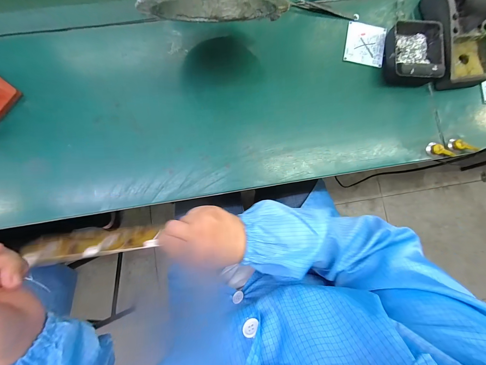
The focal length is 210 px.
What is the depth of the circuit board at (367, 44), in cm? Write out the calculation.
Edge pixels: (367, 24), (360, 64)
Real size ≈ 7.0 cm
Size in pixels = √((367 − 360)² + (64 − 24)²) = 41 px
Depth = focal length × real size / size in pixels = 210 × 7.0 / 41 = 35.9 cm
